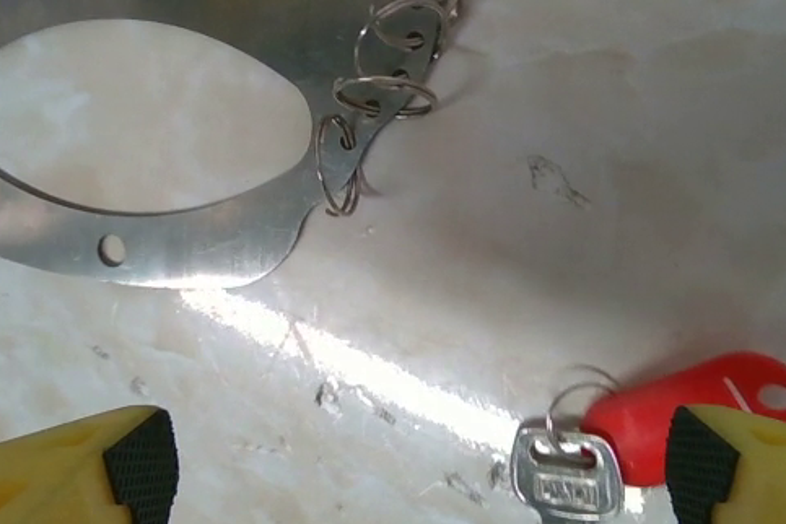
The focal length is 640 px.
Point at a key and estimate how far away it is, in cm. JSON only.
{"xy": [575, 489], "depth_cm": 14.3}
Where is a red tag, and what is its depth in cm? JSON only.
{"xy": [752, 383], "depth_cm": 12.4}
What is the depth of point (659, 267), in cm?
13.8
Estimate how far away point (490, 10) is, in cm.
14.3
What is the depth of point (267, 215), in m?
0.161
